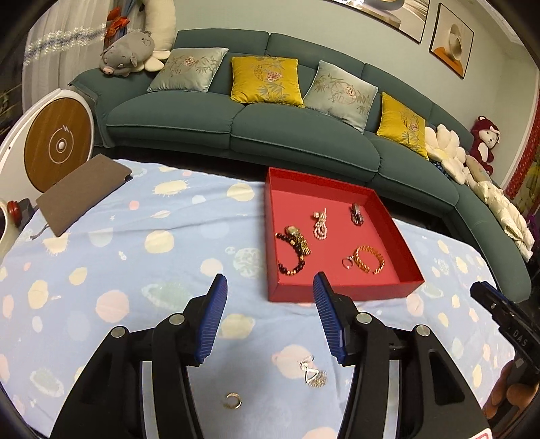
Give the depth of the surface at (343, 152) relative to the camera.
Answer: 85.1 cm.
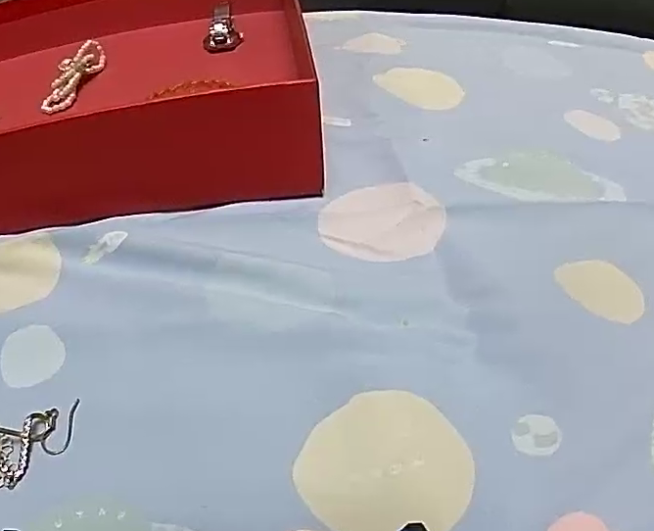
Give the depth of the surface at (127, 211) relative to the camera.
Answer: 23.3 cm.
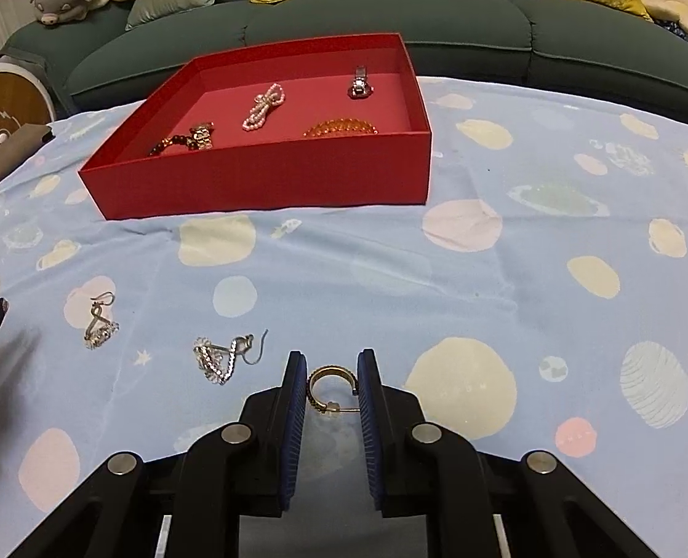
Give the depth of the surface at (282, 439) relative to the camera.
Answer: 7.6 cm.
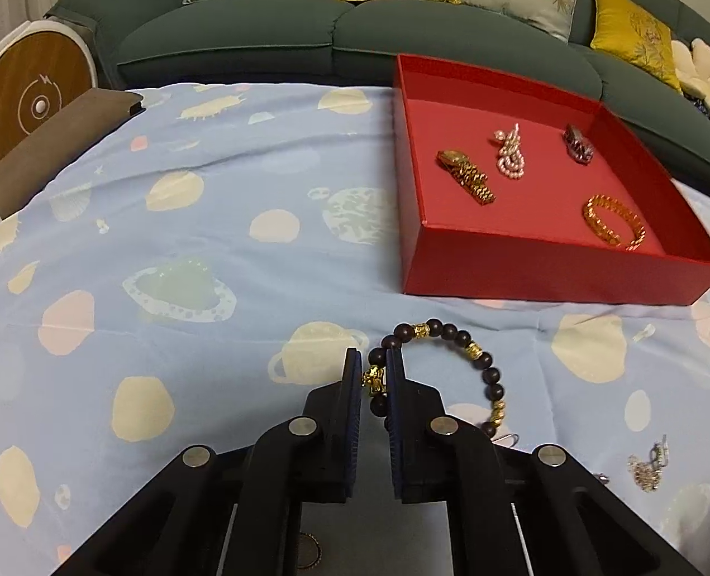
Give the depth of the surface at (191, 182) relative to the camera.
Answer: 22.0 cm.
